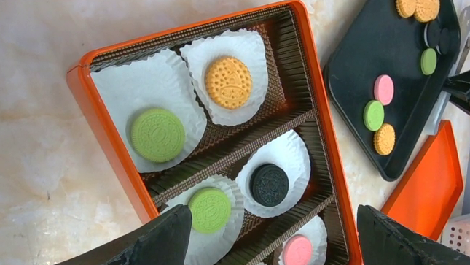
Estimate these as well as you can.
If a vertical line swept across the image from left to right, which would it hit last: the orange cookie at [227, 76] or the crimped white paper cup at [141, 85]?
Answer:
the orange cookie
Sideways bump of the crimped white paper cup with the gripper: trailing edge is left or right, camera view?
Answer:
right
